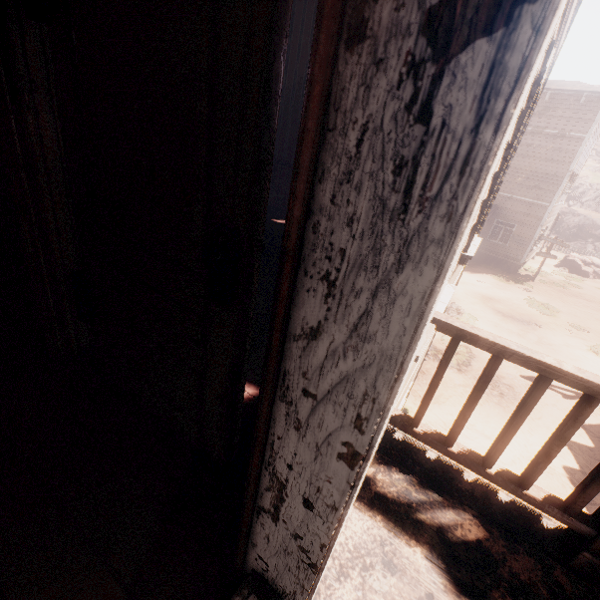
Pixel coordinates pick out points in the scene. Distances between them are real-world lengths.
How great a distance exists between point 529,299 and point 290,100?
19192 millimetres

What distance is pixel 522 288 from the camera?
2026 cm

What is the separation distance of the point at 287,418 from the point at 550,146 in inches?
1026

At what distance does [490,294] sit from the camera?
60.4ft

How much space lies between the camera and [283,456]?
87 cm

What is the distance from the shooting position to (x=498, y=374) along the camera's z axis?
11.6 m

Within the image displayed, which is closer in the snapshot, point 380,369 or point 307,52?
point 380,369

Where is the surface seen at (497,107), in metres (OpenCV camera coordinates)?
(0.25, -0.24, 0.40)

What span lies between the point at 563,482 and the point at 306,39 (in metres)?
11.3

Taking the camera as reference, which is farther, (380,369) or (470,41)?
(380,369)

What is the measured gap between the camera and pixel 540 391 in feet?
4.77

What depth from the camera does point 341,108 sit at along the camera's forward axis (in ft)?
1.65

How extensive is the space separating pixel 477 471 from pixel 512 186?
25062 mm

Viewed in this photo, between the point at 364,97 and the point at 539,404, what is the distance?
43.3 ft

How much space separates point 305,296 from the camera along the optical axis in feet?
2.16

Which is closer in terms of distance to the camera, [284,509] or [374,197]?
[374,197]

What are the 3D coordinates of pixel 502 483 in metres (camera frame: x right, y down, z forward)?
(1.07, 0.97, 1.68)

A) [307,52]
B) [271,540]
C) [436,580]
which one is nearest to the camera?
[271,540]

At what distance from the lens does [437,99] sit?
0.43m

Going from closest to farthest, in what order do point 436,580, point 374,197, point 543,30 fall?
1. point 543,30
2. point 374,197
3. point 436,580

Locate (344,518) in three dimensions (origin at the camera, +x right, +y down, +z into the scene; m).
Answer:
(0.12, 0.57, 0.83)

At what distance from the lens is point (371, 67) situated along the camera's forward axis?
1.51 feet

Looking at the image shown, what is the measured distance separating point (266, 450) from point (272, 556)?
1.54 feet
